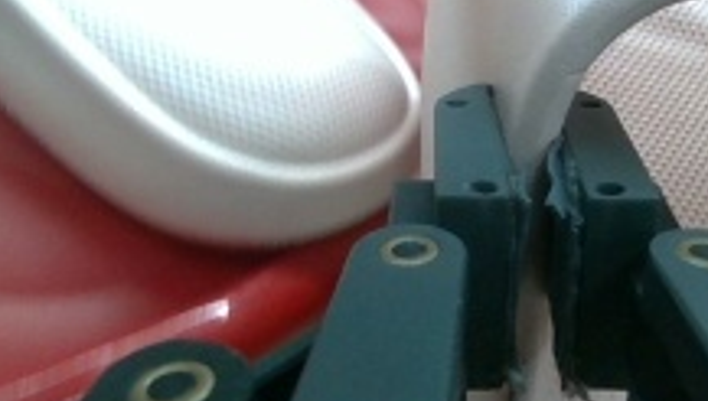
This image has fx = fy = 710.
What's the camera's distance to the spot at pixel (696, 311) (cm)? 6.3 centimetres
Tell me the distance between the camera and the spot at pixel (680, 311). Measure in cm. 6.4 centimetres
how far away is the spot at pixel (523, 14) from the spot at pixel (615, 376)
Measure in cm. 5.6 centimetres
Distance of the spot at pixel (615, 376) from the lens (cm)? 8.4 centimetres
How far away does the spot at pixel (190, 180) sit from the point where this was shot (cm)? 16.3 centimetres
